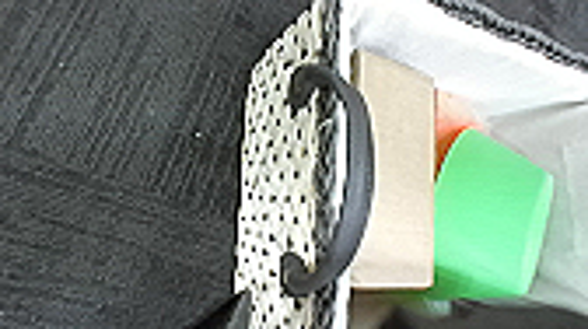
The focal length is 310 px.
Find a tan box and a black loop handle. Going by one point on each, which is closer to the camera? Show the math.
Tan box: at (393, 264), depth ≈ 22.7 cm
Black loop handle: at (302, 281), depth ≈ 18.6 cm
Comparison: 18.6 < 22.7
Closer to the camera: black loop handle
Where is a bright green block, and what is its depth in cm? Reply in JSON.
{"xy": [491, 187], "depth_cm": 30.6}
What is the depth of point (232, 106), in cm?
34.8
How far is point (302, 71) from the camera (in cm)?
20.4
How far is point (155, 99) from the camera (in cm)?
31.5
